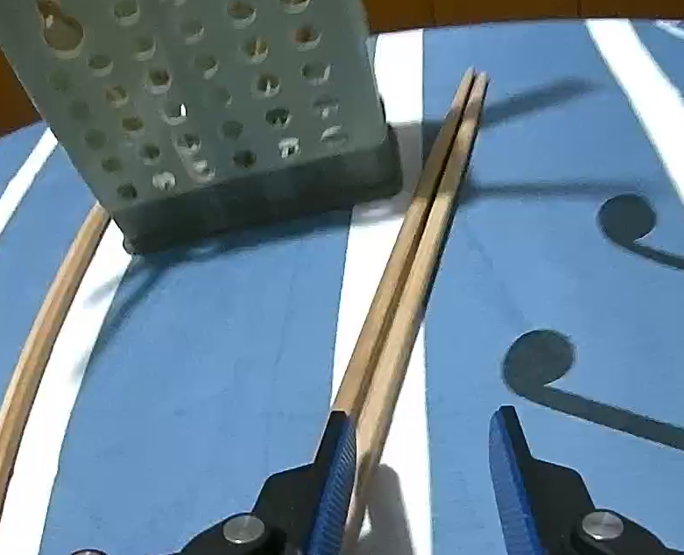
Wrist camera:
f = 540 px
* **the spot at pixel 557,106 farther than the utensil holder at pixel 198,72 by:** 60 mm
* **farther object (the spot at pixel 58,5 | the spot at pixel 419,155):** the spot at pixel 419,155
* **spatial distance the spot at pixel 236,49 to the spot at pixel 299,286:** 85 mm
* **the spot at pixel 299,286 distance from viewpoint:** 193 mm
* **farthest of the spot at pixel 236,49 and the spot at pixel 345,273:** the spot at pixel 345,273
